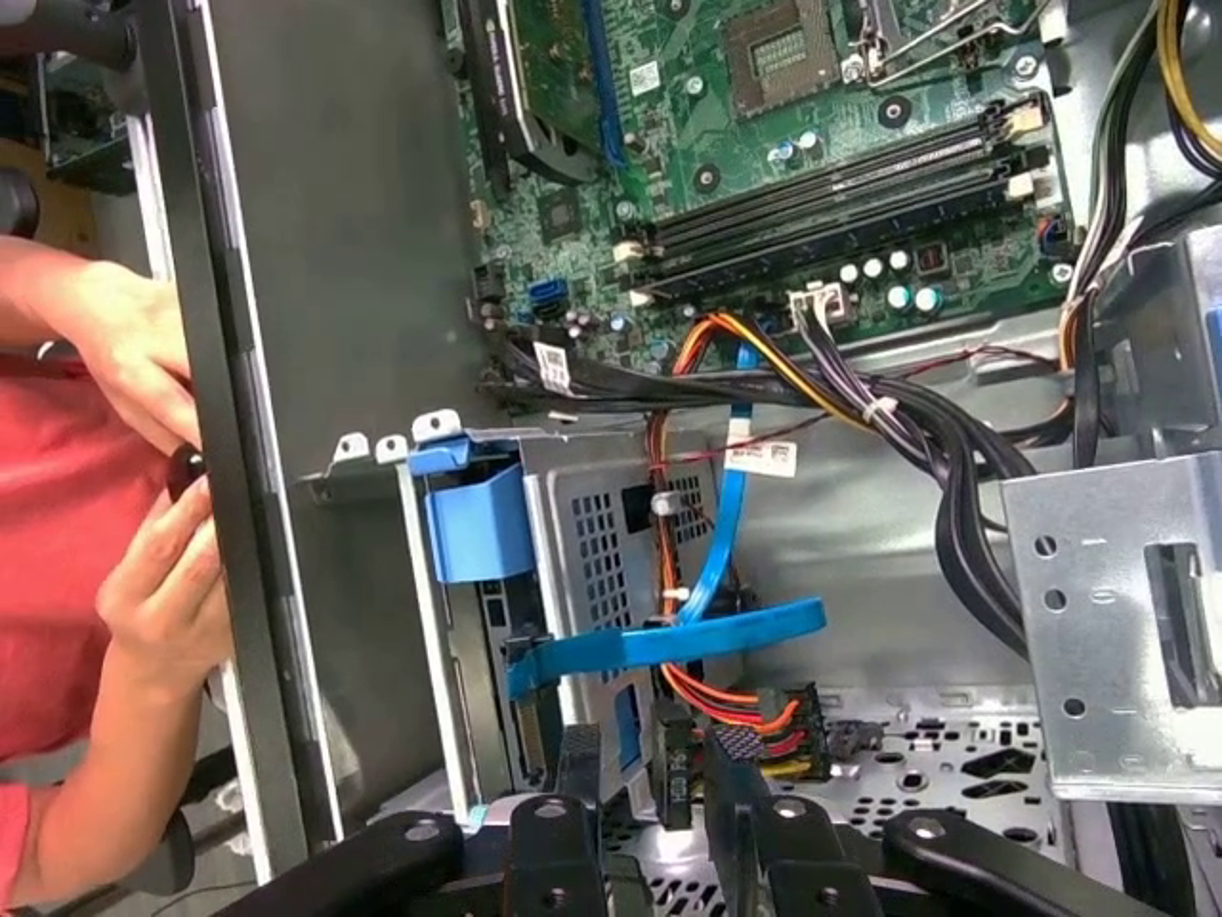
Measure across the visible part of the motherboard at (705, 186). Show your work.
Physical size ≈ 25.3 cm
Opposite edges: (470, 186), (1060, 186)
Apparent size = 1060 − 470 = 590 px
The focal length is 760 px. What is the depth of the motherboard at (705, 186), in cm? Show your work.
Distance from the camera = focal length × physical size ÷ apparent size = 760 × 25.3 ÷ 590 = 32.6 cm
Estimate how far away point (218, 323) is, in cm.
22.9
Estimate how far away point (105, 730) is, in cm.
52.1
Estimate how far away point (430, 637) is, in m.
0.222
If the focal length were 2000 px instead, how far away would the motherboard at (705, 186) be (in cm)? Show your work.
Distance from the camera = focal length × physical size ÷ apparent size = 2000 × 25.3 ÷ 590 = 85.8 cm
